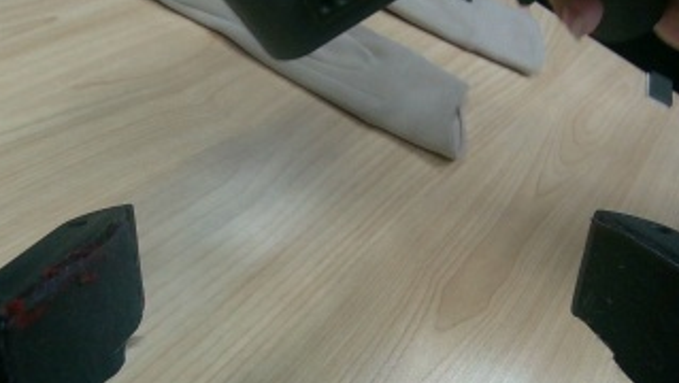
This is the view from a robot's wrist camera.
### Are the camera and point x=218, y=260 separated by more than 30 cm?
no

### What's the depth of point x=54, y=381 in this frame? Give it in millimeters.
59 mm or so.

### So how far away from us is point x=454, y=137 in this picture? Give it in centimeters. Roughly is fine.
I'd estimate 29 cm.

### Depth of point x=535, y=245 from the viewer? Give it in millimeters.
Roughly 274 mm.

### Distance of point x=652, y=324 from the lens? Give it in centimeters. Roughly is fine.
Maybe 7 cm.

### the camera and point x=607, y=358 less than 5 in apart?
no

